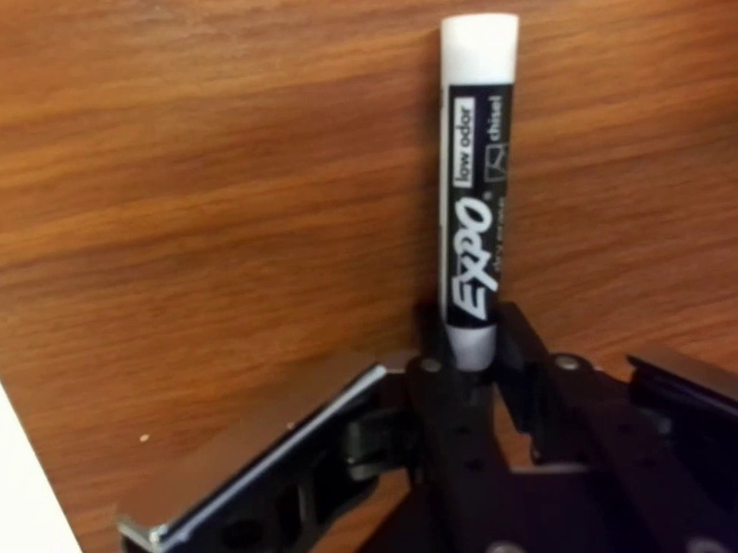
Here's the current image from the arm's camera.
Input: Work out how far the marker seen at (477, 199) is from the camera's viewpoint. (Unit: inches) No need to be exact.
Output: 5
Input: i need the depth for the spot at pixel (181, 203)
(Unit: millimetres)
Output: 148
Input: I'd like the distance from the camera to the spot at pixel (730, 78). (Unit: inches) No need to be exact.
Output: 6
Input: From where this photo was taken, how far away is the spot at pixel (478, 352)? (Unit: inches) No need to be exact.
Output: 6
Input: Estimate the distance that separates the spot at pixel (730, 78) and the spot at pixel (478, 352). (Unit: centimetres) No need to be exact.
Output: 10
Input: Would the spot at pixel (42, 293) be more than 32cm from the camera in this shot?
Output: No
